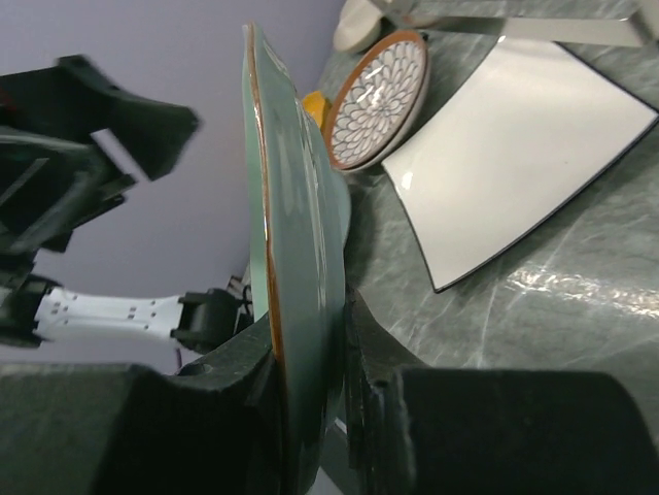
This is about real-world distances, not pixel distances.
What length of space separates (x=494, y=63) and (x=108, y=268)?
0.72 m

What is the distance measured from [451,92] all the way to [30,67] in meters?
0.68

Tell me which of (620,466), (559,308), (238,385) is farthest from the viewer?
(559,308)

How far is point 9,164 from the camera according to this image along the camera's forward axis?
20.9 centimetres

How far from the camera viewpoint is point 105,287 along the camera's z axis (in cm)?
76.1

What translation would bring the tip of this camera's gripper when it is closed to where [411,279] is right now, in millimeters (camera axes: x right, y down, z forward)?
(86, 19, 292)

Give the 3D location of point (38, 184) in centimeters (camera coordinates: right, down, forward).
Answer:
(-15.7, -3.2, 20.9)

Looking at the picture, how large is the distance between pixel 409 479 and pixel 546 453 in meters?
0.01

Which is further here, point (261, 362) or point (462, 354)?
point (462, 354)

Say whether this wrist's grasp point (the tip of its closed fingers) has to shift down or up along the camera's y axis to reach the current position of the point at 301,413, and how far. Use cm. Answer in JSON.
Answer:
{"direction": "down", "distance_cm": 1.8}

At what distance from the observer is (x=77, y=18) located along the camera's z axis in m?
0.69

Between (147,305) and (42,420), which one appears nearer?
(42,420)

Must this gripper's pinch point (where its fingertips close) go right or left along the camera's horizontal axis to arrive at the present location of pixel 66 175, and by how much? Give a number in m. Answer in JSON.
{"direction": "left", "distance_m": 0.130}

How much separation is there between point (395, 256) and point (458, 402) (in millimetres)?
448

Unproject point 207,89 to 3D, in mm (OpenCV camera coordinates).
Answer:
(-261, -313, 808)

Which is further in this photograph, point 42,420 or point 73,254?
point 73,254

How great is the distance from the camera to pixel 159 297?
813 millimetres

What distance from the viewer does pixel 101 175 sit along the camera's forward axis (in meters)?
0.28

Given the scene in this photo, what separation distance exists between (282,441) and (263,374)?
0.075 ft

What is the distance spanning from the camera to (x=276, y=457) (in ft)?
0.26

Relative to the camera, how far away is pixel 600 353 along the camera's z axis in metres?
0.27

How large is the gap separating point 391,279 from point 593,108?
253 millimetres

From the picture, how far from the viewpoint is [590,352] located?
27.7cm

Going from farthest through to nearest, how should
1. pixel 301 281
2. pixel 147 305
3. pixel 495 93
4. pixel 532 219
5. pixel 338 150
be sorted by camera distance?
pixel 338 150 > pixel 147 305 > pixel 495 93 > pixel 532 219 > pixel 301 281

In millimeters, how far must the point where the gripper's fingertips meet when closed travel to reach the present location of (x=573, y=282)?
238

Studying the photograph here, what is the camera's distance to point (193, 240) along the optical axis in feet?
2.73

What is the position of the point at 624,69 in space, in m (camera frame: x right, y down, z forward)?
(0.234, -0.143, 0.326)
